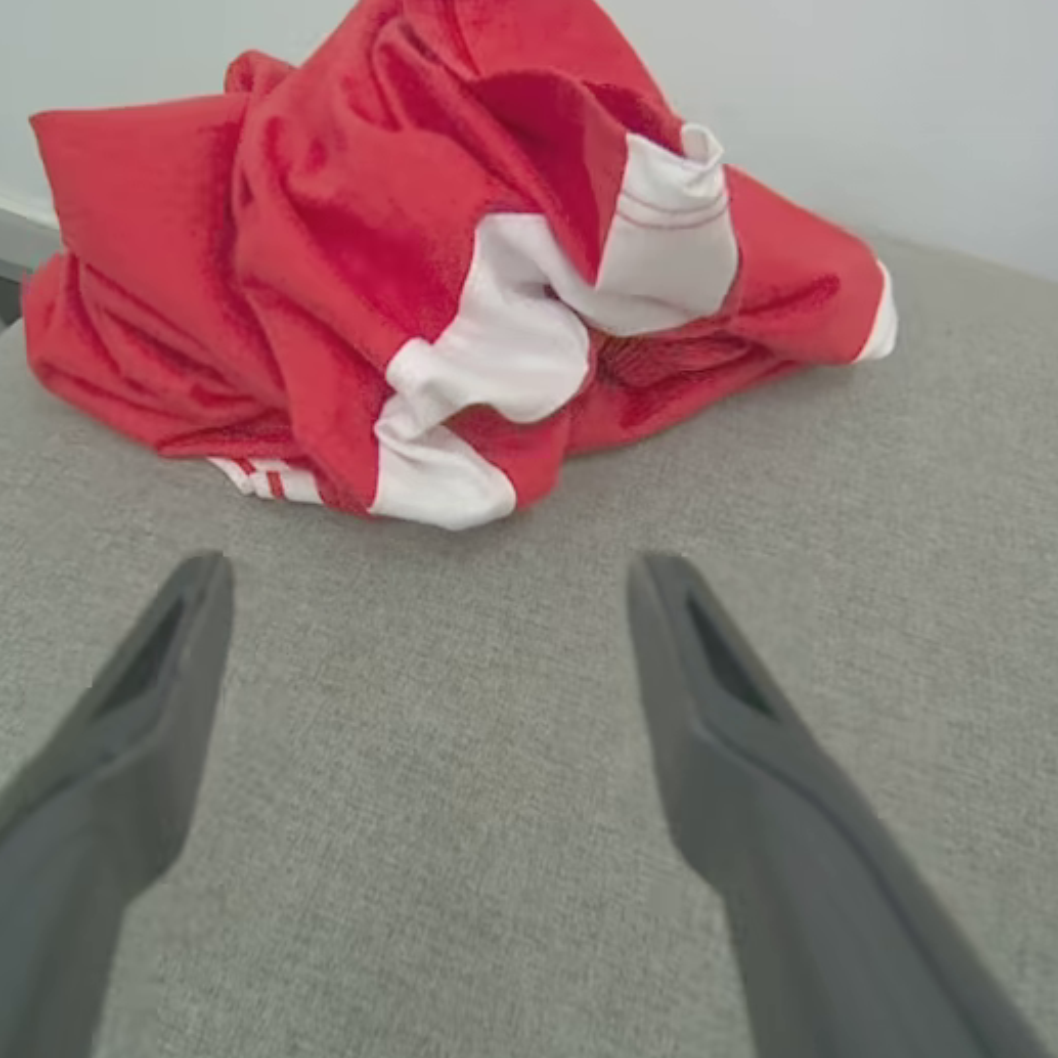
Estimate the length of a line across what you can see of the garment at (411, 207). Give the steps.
True span ~ 14.1 cm
Opposite edges: (335, 27), (535, 502)
Span in the image = sqrt((535 - 335)**2 + (502 - 27)**2) = 515 px
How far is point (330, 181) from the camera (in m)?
0.24
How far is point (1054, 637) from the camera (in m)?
0.26
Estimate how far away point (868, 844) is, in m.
0.07
